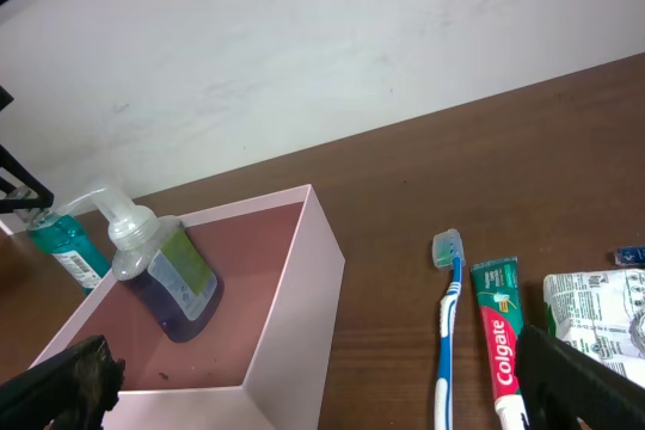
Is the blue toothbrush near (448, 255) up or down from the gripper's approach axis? The gripper should go down.
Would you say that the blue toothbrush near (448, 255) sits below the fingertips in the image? No.
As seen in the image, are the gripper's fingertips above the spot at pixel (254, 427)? Yes.
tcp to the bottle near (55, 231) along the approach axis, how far Approx. 30 centimetres.
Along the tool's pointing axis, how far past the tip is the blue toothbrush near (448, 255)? Looks like 21 centimetres.
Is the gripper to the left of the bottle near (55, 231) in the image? No
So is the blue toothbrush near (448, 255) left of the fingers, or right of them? The blue toothbrush near (448, 255)? right.
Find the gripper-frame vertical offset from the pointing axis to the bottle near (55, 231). Shift 12 centimetres down.
